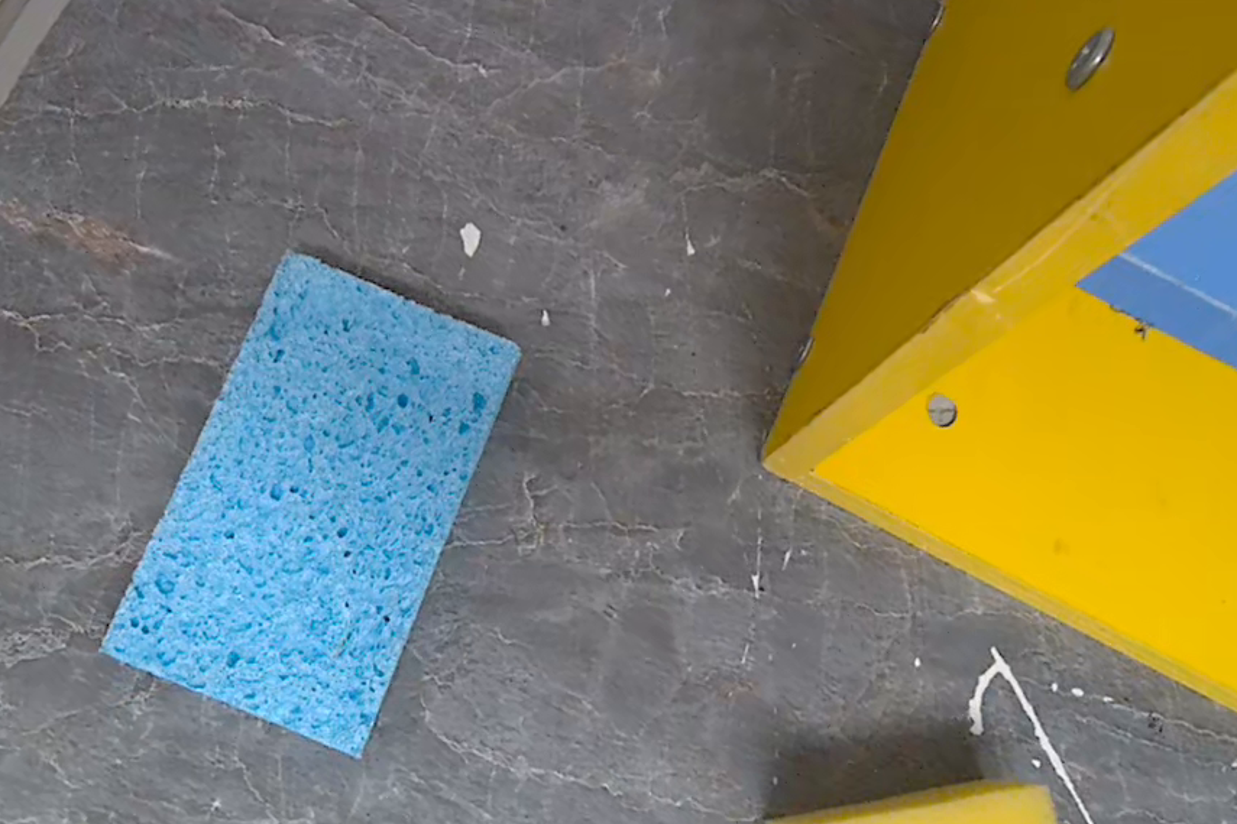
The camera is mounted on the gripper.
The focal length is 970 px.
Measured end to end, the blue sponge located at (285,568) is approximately 5 inches.
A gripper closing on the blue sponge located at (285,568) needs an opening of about 3 inches.
